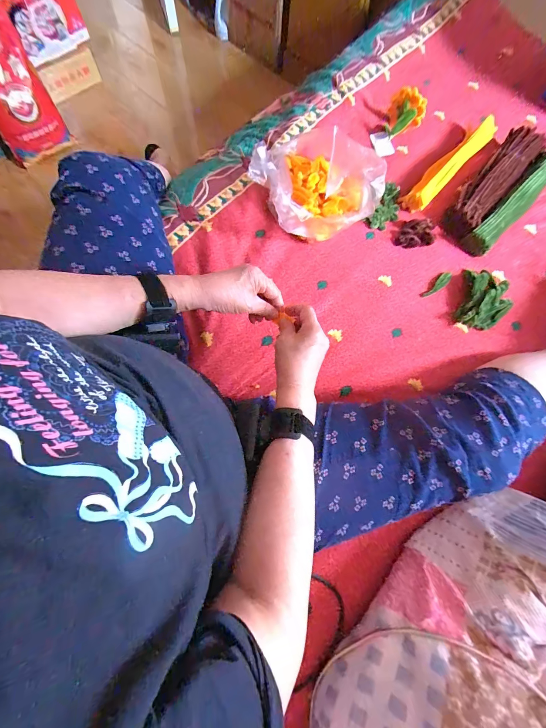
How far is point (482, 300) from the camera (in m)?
0.542
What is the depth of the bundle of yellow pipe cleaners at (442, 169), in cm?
64.0
